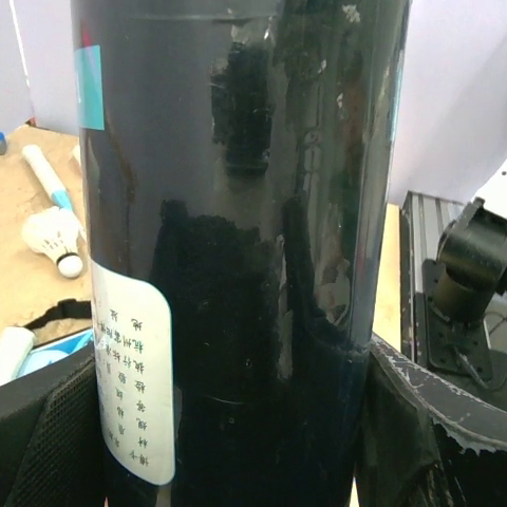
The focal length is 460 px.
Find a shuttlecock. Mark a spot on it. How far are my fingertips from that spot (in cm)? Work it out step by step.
Where the fingertips would meet: pixel (248, 334), depth ≈ 14.8 cm
Shuttlecock: pixel (52, 227), depth ≈ 53.8 cm
Forward = object depth - fingertip depth = 53.8 - 14.8 = 39.0 cm
Right of the fingertips ≈ -25.4 cm
Down from the fingertips ≈ -6.1 cm
Distance = √(forward² + right² + down²) = √(39.0² + (-25.4)² + (-6.1)²) = 46.9 cm
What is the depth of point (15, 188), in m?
0.67
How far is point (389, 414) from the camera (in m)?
0.10
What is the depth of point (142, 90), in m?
0.07
